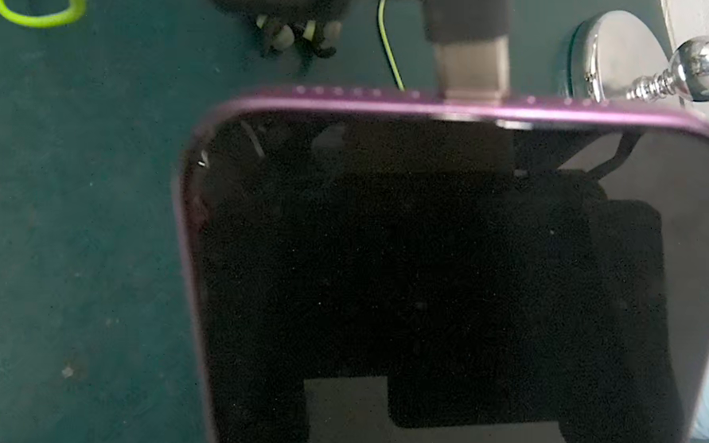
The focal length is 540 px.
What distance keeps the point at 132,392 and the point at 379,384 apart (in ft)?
0.580

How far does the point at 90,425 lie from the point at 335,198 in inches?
7.47

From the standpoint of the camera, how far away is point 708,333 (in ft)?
0.244

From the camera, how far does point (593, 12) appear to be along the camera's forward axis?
1.592 ft

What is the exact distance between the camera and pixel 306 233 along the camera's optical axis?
74 mm

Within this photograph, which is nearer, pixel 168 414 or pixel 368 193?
pixel 368 193

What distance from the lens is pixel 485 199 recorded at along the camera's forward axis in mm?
71

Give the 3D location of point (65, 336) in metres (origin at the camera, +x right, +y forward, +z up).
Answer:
(-0.105, 0.220, -0.040)

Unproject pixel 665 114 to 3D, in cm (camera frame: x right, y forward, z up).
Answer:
(4.2, 6.7, 1.4)

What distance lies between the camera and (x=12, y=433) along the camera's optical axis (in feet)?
0.680

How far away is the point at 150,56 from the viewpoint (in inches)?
10.02

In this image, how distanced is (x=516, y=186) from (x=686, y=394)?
42 mm

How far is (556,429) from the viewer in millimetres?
82

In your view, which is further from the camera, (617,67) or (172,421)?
(617,67)

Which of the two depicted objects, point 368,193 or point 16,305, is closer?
point 368,193

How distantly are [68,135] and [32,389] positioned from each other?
0.090 meters

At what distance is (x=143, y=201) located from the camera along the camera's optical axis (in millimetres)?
243

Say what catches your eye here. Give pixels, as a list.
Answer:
- purple-rimmed phone (448, 304)
